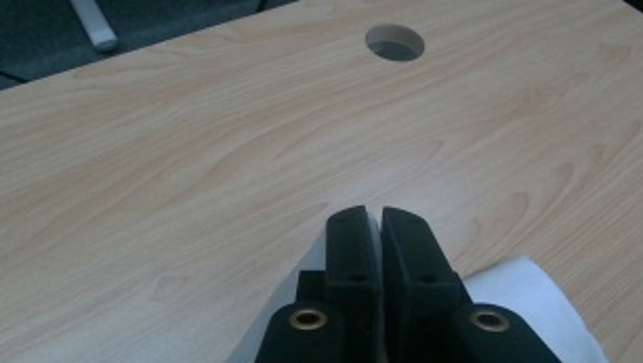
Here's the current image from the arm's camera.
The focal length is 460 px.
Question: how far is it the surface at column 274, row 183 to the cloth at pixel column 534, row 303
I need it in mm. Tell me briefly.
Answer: About 165 mm apart.

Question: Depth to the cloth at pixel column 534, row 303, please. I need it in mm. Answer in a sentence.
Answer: The cloth at pixel column 534, row 303 sits about 239 mm away.

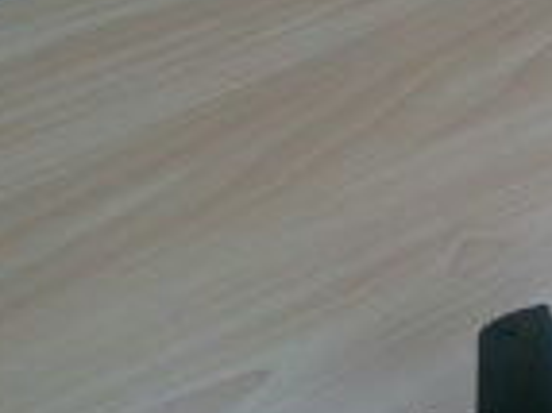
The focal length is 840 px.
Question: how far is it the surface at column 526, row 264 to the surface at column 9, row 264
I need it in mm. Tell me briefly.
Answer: About 159 mm apart.

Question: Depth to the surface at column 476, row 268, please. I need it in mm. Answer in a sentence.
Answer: The surface at column 476, row 268 sits about 256 mm away.

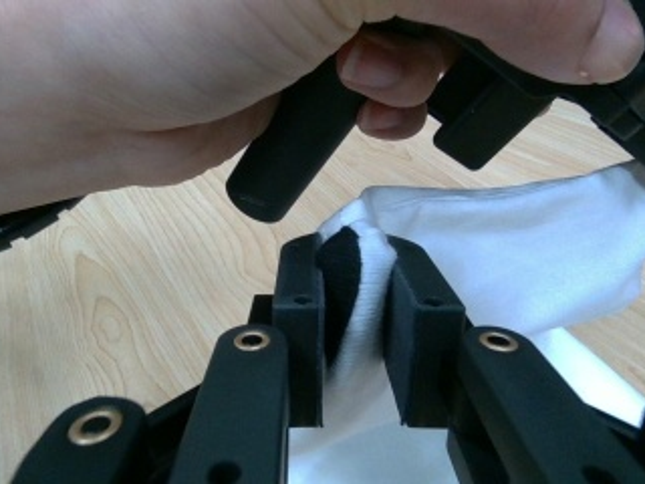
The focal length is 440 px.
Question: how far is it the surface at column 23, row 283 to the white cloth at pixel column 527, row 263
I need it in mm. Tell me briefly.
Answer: About 338 mm apart.

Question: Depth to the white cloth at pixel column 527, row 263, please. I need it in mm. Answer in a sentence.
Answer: The white cloth at pixel column 527, row 263 sits about 136 mm away.

